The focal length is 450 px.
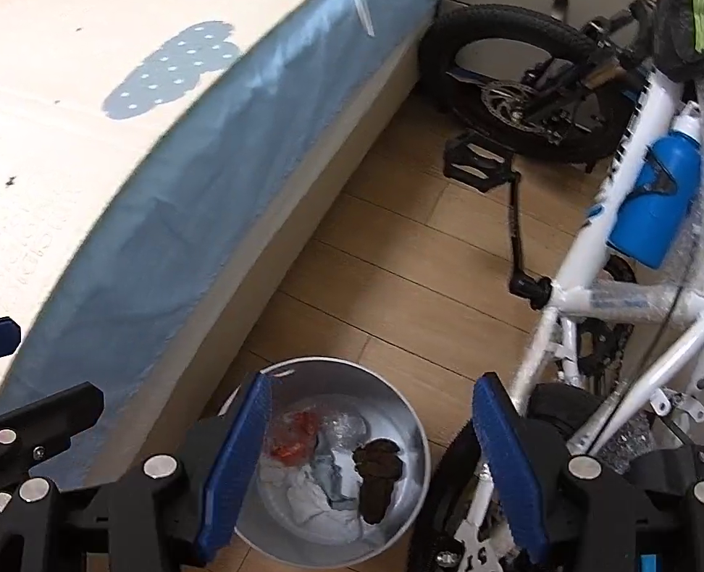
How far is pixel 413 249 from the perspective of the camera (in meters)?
0.83

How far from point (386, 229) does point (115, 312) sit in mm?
592

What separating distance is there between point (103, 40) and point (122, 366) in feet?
1.18

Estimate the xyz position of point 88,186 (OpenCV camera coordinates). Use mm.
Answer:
(-200, -73, 290)

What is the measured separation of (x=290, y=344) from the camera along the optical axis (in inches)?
29.59

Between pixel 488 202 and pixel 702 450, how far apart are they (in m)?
0.69

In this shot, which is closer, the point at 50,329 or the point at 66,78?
the point at 50,329

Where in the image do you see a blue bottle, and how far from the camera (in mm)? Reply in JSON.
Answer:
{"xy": [654, 203], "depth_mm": 367}

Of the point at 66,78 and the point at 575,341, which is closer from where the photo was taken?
the point at 66,78

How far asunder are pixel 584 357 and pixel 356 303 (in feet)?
1.33

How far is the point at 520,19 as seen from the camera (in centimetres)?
54.4

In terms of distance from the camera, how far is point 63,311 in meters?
0.27

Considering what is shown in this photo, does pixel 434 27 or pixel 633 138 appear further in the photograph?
pixel 434 27

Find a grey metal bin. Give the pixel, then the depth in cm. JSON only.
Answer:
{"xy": [408, 419], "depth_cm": 45.7}

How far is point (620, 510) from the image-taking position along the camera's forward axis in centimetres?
6.1

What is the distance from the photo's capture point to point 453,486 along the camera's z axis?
0.56 metres

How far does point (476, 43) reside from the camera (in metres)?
0.71

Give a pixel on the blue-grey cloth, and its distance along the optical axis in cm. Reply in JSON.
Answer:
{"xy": [331, 473], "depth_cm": 63.6}

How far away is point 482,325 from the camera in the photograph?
0.76 meters

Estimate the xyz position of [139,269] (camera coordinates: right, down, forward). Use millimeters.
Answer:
(-175, -12, 337)
